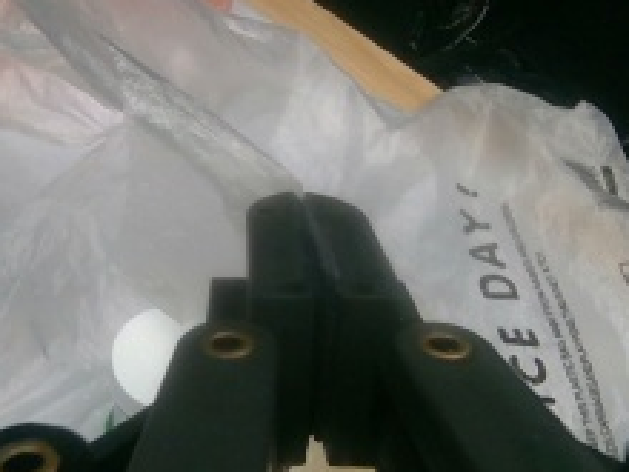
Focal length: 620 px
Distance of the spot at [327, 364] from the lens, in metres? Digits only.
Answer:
0.082
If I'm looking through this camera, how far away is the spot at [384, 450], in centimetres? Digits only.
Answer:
8.0
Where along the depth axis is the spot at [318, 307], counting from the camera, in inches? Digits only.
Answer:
3.3
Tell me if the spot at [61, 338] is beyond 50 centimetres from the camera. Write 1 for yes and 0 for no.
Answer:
0
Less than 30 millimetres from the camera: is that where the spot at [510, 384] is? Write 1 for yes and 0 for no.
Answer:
0
